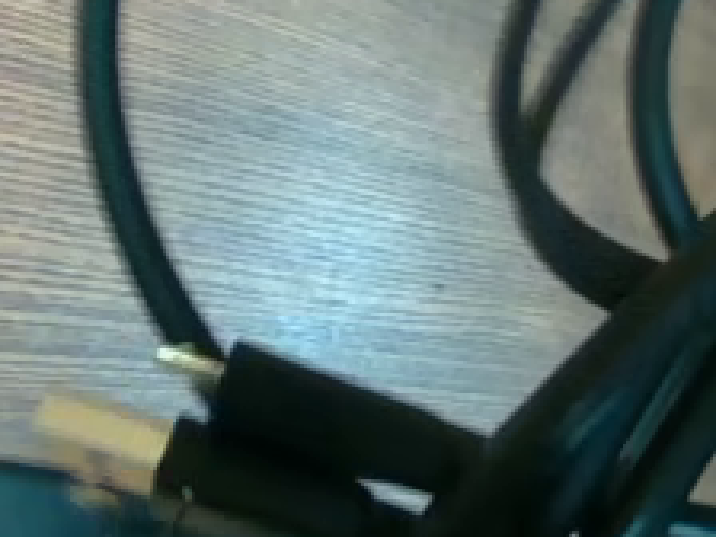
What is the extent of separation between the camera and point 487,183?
36.5cm

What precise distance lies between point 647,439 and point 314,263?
23.1 centimetres

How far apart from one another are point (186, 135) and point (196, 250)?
0.03 metres

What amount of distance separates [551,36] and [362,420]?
28.0cm

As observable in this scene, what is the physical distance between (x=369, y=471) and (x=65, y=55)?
0.609 feet

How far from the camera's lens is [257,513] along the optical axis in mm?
115

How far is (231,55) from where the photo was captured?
0.29 metres

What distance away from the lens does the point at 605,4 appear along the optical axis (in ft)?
1.25

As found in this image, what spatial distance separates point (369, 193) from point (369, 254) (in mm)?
20

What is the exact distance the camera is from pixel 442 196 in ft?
1.16

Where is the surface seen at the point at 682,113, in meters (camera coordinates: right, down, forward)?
(0.136, -0.065, 0.426)

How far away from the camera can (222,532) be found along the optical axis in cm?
11.7

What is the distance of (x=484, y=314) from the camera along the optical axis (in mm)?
376

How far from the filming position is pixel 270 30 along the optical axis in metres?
0.30

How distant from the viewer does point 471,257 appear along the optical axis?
36.8 cm

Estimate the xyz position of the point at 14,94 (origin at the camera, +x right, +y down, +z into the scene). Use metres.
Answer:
(-0.084, -0.043, 0.261)

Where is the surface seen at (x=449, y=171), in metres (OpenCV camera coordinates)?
(0.032, -0.033, 0.352)
